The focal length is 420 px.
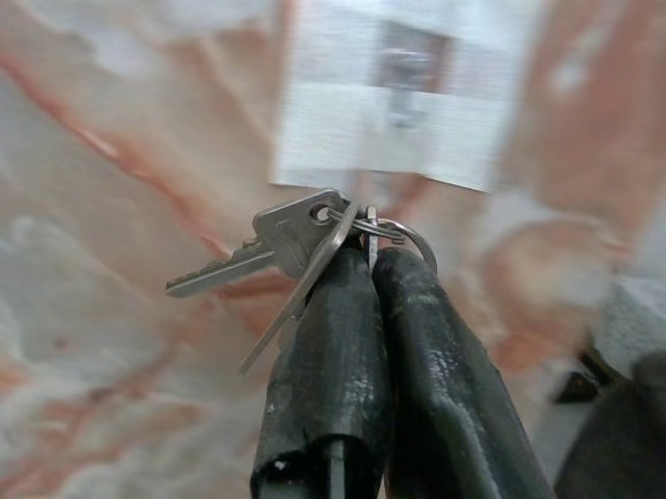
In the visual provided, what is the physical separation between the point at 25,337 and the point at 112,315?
3.7cm

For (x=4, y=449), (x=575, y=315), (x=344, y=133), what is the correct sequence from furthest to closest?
(x=575, y=315), (x=4, y=449), (x=344, y=133)

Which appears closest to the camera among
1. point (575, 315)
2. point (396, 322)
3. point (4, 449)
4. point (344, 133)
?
point (396, 322)

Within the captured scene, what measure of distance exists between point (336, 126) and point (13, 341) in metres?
0.165

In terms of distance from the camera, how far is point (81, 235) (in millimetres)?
165

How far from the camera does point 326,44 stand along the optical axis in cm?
15.5

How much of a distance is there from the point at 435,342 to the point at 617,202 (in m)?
0.210

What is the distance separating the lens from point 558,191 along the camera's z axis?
206 millimetres

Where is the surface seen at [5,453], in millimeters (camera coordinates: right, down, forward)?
(-158, 104, 202)

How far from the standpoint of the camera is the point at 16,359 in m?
0.182

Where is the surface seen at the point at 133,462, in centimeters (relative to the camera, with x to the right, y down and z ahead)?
(-10.6, 11.9, 22.1)

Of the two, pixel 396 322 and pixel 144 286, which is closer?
pixel 396 322

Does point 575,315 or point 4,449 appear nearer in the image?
point 4,449

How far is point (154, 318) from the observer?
0.187 meters

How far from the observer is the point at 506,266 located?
0.716ft

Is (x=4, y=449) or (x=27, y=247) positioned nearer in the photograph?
(x=27, y=247)

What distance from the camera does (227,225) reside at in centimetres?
17.6

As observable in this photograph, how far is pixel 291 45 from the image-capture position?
152 mm

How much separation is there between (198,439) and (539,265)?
207 mm

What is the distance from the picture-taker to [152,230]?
0.557ft

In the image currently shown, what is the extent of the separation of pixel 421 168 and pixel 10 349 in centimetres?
19.5

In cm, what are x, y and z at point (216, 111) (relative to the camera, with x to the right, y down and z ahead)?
(-4.3, -4.9, 15.6)
